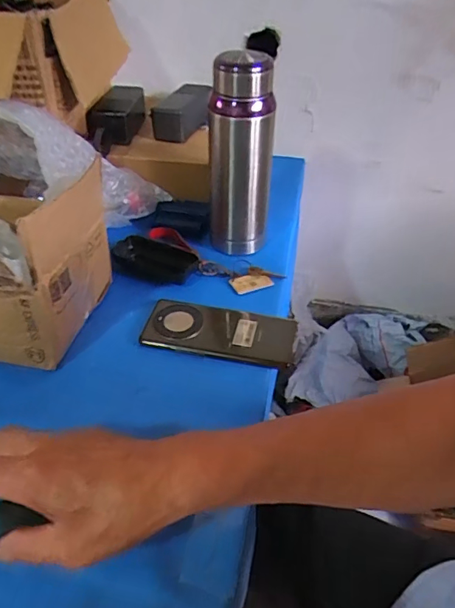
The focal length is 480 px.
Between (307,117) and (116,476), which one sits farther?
(307,117)

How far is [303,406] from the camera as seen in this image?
1.049m

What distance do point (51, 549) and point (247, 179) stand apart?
0.434 meters

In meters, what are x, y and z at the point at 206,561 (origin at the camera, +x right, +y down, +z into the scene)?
(-0.015, 0.189, 0.356)

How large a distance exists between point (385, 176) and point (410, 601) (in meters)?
0.720

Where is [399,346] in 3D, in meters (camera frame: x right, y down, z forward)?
(0.373, 0.093, 1.046)

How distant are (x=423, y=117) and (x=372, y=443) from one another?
676 millimetres

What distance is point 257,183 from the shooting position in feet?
1.952

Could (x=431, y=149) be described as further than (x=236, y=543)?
Yes

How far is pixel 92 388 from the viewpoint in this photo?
0.475m

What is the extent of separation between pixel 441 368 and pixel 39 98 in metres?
0.849

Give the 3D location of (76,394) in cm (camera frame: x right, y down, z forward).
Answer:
(-14.6, 8.7, 46.8)

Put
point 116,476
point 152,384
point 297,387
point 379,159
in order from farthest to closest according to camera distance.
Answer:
1. point 297,387
2. point 379,159
3. point 152,384
4. point 116,476

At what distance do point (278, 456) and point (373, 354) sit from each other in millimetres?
808

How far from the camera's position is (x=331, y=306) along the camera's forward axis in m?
1.087

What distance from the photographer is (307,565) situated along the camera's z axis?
0.537 meters

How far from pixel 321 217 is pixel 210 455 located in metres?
0.798

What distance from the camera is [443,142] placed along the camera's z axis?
0.857 metres

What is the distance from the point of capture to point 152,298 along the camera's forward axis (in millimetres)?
569

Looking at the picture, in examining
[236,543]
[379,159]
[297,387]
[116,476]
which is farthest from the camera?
[297,387]

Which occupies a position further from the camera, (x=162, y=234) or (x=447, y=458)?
(x=162, y=234)

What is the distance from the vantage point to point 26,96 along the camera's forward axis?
615 millimetres

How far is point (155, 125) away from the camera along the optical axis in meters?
0.751
